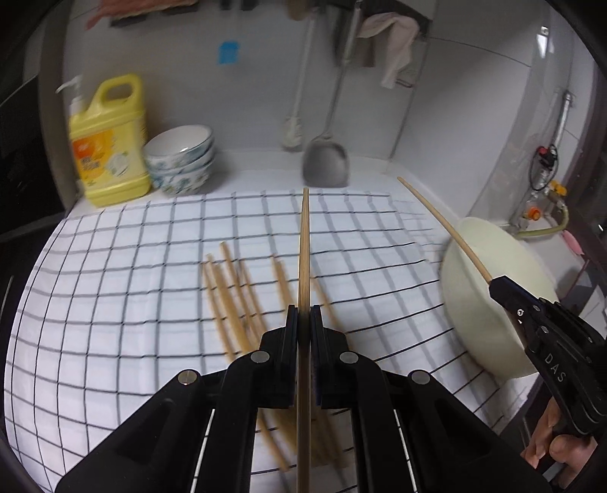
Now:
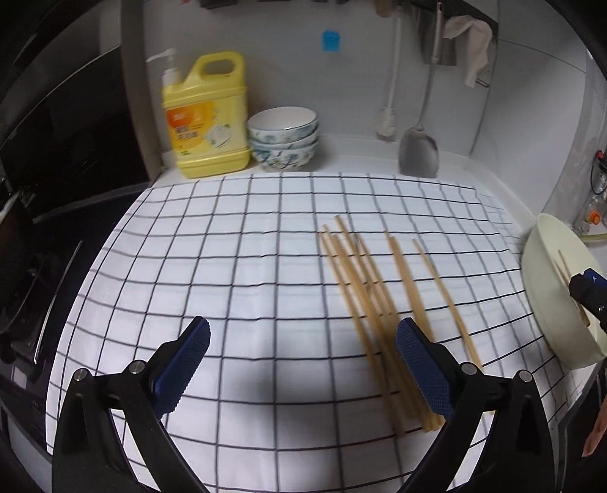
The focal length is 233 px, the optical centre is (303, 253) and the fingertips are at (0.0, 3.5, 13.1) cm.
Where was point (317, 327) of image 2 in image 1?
[194, 364]
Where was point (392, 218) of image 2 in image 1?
[283, 239]
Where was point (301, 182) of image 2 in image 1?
[193, 207]
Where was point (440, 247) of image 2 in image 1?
[336, 267]
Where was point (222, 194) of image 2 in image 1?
[121, 225]
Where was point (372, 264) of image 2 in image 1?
[253, 295]
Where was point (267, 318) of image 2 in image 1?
[150, 356]
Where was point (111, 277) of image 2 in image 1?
[33, 317]
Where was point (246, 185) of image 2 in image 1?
[142, 215]
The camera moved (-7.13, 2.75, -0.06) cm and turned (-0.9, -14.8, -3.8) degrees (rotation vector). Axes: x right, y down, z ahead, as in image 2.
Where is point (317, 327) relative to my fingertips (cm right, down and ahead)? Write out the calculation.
In image 1: (194, 364)
Lens distortion: too large to triangulate
Depth ≈ 20.5 cm
Right of the camera ≈ 1.3 cm
Down from the camera ≈ 6.7 cm
From the fingertips = (right, down, depth) - fingertips = (1.3, 6.7, 20.5) - (0.0, 3.5, 13.1) = (1.3, 3.2, 7.4) cm
Between the fingers? no
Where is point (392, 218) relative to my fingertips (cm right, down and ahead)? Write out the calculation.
In image 1: (283, 239)
Lens distortion: too large to triangulate
Depth ≈ 31.4 cm
Right of the camera ≈ 12.7 cm
Down from the camera ≈ -5.1 cm
From the fingertips = (right, down, depth) - fingertips = (12.7, -5.1, 31.4) - (0.0, 3.5, 13.1) = (12.7, -8.6, 18.3) cm
Between the fingers? no
